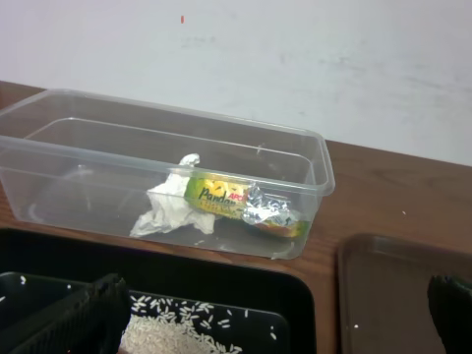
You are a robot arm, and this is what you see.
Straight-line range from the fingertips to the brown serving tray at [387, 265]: 0.290 m.
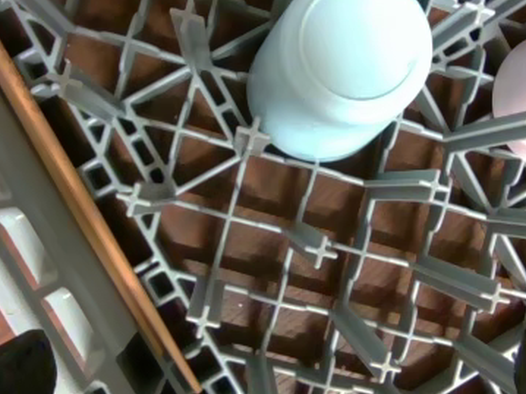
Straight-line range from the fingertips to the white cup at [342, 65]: 0.113 m.
